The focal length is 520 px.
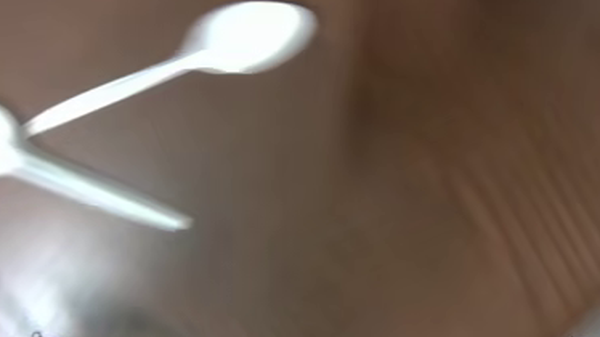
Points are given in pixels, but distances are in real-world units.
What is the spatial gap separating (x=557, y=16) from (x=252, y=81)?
0.21m

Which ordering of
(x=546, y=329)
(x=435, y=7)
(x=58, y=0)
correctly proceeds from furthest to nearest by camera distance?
(x=546, y=329), (x=435, y=7), (x=58, y=0)

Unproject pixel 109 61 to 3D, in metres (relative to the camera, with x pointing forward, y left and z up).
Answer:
(0.313, 0.113, 0.063)

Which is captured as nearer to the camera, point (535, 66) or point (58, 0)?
point (58, 0)

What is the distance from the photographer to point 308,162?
1.087 ft

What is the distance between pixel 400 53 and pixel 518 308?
19.3 cm

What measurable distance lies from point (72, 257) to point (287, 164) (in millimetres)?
144

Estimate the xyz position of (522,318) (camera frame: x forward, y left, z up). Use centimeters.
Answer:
(35.6, -15.5, -10.5)

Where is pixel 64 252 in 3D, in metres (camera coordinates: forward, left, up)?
(0.317, 0.143, -0.052)

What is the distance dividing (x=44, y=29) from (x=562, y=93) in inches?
12.99

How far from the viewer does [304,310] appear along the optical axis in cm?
33.7

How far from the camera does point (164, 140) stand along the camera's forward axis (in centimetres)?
32.0

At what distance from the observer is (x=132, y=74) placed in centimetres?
31.5

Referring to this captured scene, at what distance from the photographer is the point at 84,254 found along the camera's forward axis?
0.32m

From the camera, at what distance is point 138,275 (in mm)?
323

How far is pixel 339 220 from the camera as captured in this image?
336 mm

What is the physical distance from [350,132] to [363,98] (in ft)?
0.07

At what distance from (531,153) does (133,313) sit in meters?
0.28

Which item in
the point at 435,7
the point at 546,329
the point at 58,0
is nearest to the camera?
the point at 58,0

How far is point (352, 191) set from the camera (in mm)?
336

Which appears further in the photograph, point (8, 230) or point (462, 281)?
point (462, 281)

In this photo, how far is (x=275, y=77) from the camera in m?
0.33

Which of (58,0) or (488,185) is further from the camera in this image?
(488,185)
